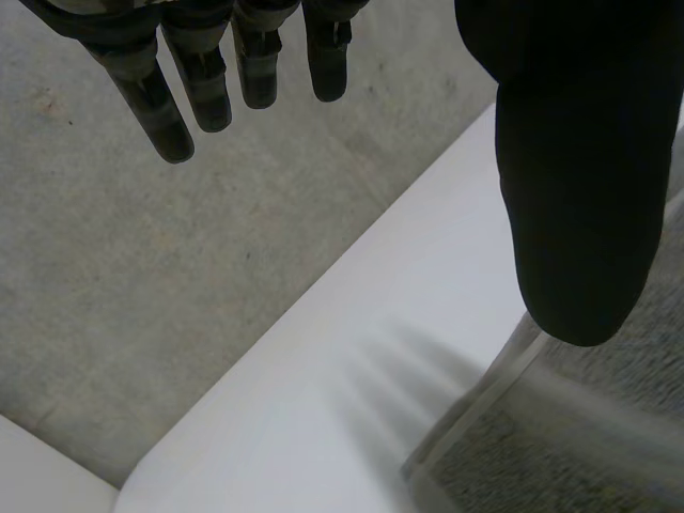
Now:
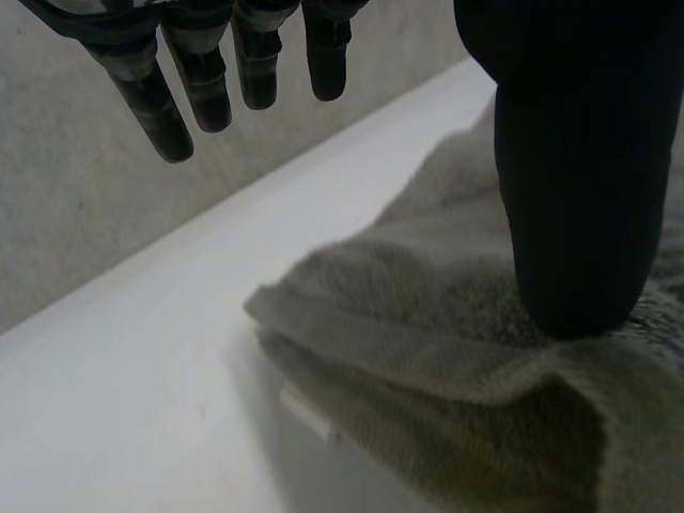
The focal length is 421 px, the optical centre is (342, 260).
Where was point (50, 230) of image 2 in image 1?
[226, 286]
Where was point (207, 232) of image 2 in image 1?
[390, 255]
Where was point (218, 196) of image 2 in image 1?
[370, 216]
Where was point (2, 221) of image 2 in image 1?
[186, 286]
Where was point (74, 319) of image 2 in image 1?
[293, 371]
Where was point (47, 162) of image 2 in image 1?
[213, 221]
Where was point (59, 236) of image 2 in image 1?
[235, 290]
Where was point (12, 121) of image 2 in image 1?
[179, 189]
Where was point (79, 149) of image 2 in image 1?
[238, 200]
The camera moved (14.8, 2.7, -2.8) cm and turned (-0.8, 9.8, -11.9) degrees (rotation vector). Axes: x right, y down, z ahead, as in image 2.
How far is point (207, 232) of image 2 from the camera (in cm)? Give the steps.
Same point in image 1: (390, 255)
Lens distortion: small
Without the rotation = (390, 255) rotated by (0.8, -9.8, 11.9) degrees = (319, 252)
Disparity in x = 319 - 207 = 112 px
Pixels from centre = 319 - 342 = -23 px
Depth = (focal length * move right - pixels from centre * move ahead) / disparity = (421 * 14.8 - (-23) * (-2.8)) / 112 = (6230.8 - 64.4) / 112 = 6166.4 / 112 = 55.1 cm
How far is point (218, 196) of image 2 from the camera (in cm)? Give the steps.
Same point in image 1: (370, 216)
Lens distortion: small
Without the rotation = (370, 216) rotated by (0.8, -9.8, 11.9) degrees = (307, 209)
Disparity in x = 307 - 218 = 89 px
Pixels from centre = 307 - 342 = -35 px
Depth = (focal length * move right - pixels from centre * move ahead) / disparity = (421 * 14.8 - (-35) * (-2.8)) / 89 = (6230.8 - 98) / 89 = 6132.8 / 89 = 68.9 cm
